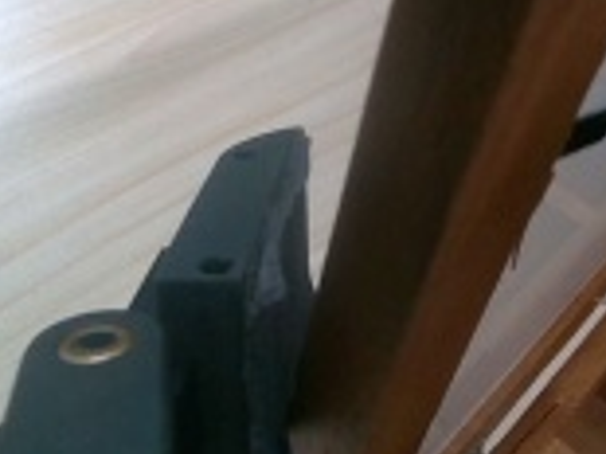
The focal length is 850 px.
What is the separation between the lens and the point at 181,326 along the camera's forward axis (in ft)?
0.245

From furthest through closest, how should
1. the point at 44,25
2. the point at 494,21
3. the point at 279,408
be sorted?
the point at 44,25 > the point at 279,408 > the point at 494,21

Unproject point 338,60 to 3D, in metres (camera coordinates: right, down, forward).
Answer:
(0.014, -0.065, 0.327)

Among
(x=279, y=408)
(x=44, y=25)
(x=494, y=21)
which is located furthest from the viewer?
(x=44, y=25)

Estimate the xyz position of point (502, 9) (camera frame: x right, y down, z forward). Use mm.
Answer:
(11, -12, 47)

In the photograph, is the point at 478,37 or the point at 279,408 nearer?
the point at 478,37

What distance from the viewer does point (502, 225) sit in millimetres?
63

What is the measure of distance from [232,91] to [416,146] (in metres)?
0.253

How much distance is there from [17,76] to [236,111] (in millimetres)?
74

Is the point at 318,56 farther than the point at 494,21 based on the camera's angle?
Yes

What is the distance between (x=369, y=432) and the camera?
7.6 cm

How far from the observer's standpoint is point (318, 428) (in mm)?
83

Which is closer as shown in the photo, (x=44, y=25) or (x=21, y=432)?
(x=21, y=432)

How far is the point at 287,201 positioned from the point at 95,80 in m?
0.227

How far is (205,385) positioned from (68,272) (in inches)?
6.81

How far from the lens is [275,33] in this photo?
33.3 centimetres

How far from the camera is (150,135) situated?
0.282 m

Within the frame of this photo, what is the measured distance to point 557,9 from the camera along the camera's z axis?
4.6 cm

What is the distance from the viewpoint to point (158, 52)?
1.026 feet

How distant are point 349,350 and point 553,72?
0.031 m

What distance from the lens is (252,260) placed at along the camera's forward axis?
2.96 inches

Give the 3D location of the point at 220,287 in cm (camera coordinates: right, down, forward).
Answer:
(-0.7, 0.5, 7.2)
